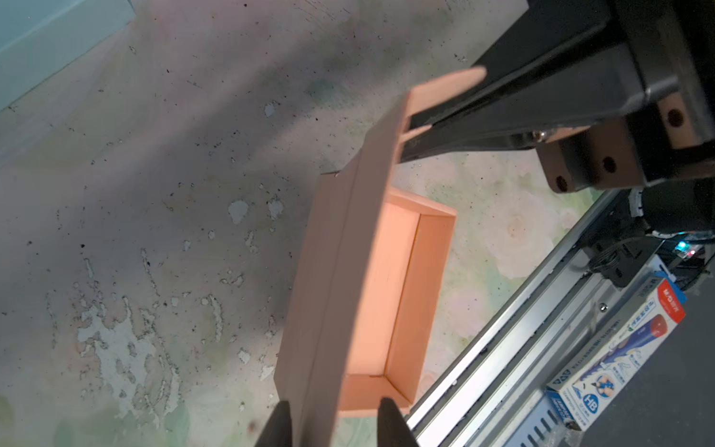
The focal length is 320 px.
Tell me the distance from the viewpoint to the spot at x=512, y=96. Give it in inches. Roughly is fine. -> 5in.
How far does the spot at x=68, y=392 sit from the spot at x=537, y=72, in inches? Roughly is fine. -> 15in.
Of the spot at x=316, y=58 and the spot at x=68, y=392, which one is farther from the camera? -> The spot at x=316, y=58.
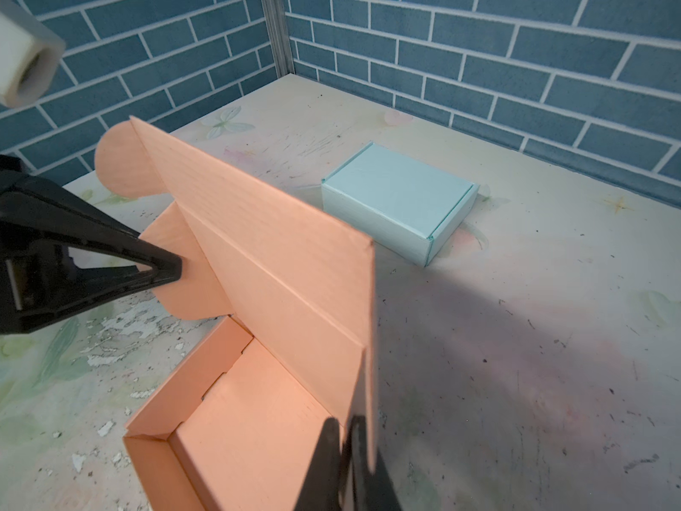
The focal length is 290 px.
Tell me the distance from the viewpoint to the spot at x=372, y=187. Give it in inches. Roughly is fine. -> 13in.
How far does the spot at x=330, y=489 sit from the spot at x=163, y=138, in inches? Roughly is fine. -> 5in.
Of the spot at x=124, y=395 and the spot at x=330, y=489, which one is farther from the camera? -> The spot at x=124, y=395.
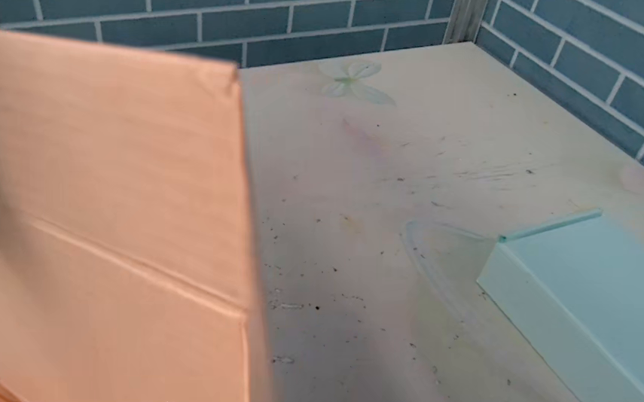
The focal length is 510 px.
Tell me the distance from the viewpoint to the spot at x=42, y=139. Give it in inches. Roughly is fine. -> 3in.
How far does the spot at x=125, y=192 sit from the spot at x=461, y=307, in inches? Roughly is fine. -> 14in.
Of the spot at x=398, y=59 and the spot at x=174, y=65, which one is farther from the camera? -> The spot at x=398, y=59.
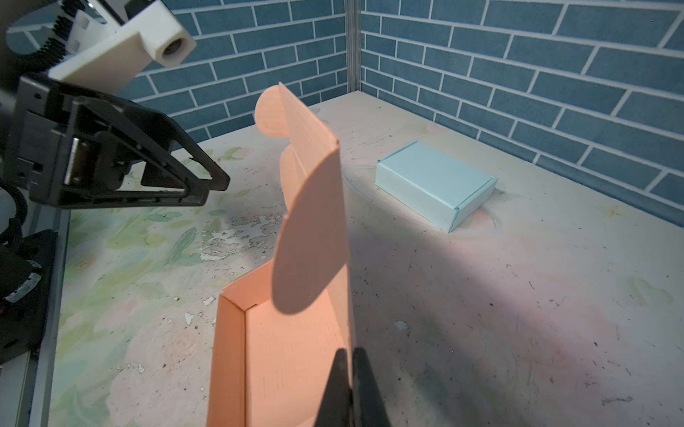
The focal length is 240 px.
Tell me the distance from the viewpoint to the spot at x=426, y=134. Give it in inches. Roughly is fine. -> 21in.
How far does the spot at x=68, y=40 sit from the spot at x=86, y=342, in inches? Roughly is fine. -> 11in.
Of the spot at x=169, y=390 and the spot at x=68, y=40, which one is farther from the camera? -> The spot at x=169, y=390.
